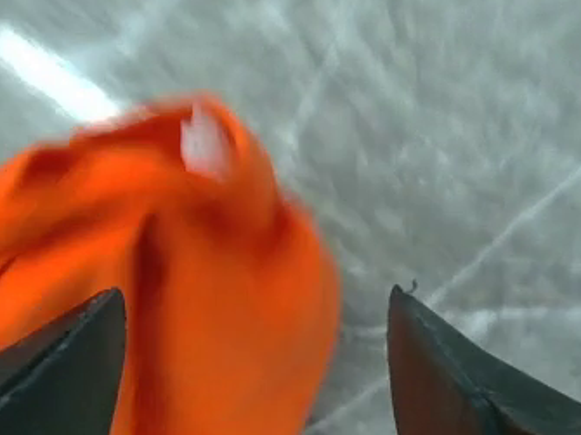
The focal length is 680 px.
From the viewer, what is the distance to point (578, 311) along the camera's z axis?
39.8cm

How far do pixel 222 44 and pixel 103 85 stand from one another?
0.08 m

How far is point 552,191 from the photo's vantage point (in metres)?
0.41

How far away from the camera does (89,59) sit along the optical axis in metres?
0.41

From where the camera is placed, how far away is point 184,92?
0.41 metres

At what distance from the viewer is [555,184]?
405mm

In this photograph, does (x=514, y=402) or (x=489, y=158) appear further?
(x=489, y=158)

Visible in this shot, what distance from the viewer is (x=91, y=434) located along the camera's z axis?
12.1 centimetres

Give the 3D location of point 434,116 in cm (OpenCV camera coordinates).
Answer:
(8.5, -6.0, 40.8)

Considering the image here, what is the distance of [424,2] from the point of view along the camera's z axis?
415 millimetres

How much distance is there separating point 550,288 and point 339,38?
193 mm

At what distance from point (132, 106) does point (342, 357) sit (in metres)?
0.19

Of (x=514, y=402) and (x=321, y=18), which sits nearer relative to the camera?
(x=514, y=402)

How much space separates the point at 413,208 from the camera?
1.318 feet

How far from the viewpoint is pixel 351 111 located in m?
0.41

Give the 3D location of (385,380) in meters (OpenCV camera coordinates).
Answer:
(0.054, 0.093, 0.391)

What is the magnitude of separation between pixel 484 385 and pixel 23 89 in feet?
1.23

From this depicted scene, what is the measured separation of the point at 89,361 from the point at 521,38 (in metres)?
0.37

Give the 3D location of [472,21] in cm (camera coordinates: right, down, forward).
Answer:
(11.0, -11.9, 41.4)

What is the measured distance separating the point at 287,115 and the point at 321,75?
0.105 feet
